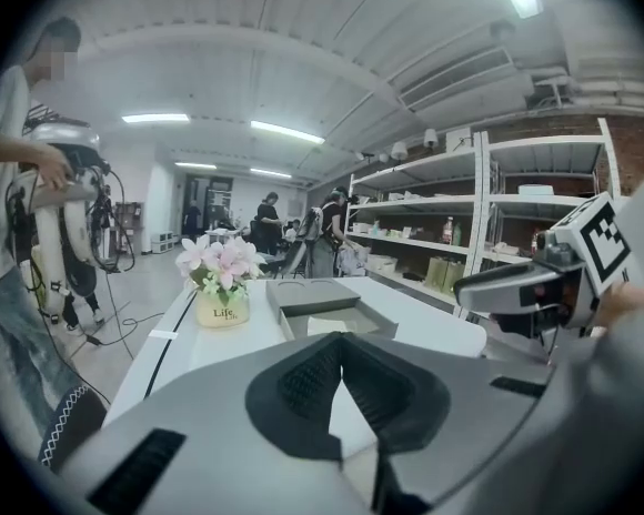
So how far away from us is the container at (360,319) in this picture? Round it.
43 cm

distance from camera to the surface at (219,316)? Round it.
32 cm

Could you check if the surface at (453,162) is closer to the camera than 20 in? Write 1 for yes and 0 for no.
0

